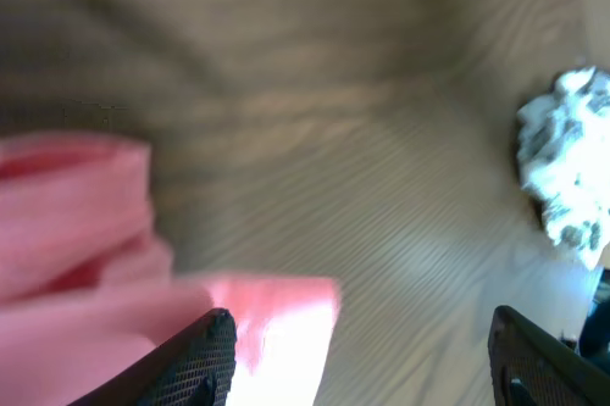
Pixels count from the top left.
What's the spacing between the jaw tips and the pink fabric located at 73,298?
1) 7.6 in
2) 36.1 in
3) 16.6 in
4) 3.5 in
4) 3.5 in
